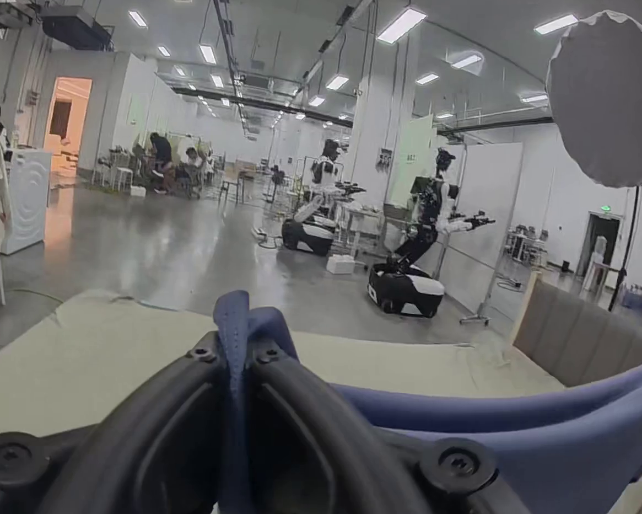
### Locate the bed and estimate the distance from the camera (metres).
x=109, y=342, 0.7 metres

### quick q: the spot at pixel x=334, y=342 under 0.71 metres from the cam?
No

### Give the 3D distance separating the spot at pixel x=381, y=82 and the spot at pixel x=160, y=309. (Unit: metres)
About 6.5 metres apart.

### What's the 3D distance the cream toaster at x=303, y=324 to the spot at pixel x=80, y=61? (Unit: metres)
I'd need a view that shows the cream toaster, and this one doesn't.

